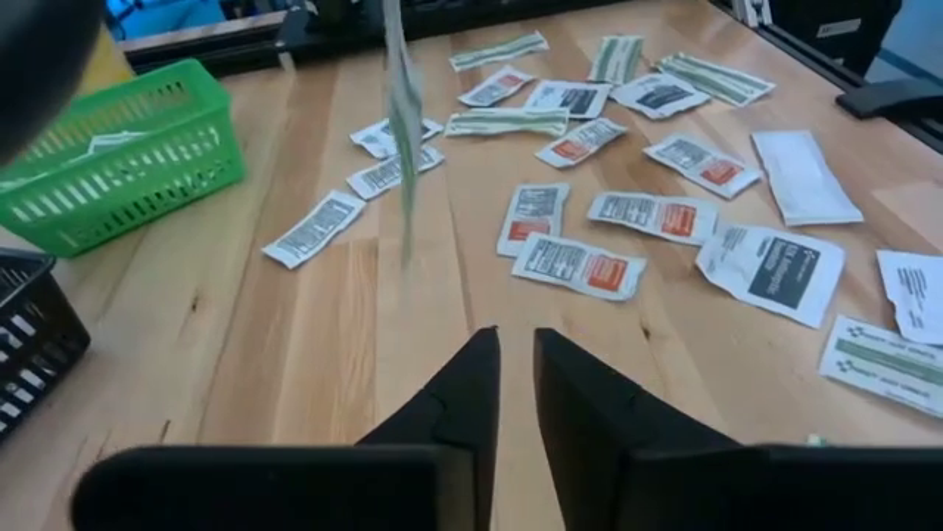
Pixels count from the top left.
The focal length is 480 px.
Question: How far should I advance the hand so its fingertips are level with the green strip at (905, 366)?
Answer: 6.3 centimetres

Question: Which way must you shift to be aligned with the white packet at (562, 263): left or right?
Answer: Right

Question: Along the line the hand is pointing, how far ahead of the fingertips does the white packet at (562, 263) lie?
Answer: 13.4 centimetres

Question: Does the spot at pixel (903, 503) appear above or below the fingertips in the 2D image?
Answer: Below

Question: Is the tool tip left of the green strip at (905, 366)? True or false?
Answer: True

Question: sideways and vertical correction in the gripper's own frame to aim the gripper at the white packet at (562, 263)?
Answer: Right: 3.4 centimetres, down: 2.5 centimetres

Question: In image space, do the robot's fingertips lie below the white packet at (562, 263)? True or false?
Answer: True

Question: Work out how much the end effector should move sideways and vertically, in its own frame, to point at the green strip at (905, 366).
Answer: Right: 15.6 centimetres, down: 4.2 centimetres

